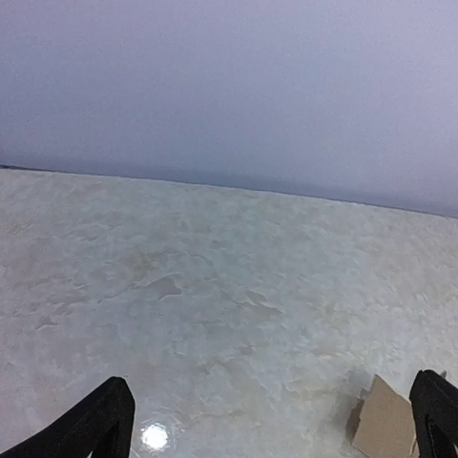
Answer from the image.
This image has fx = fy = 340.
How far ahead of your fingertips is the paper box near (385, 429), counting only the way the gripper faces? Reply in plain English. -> The paper box near (385, 429) lies ahead of the gripper tips, along the gripper axis, by 0.123 metres.
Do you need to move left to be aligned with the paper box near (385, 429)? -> No
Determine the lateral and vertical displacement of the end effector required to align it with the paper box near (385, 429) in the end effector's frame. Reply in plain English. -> To line the gripper up with the paper box near (385, 429) in its own frame, it should move 0.132 metres to the right and 0.253 metres down.
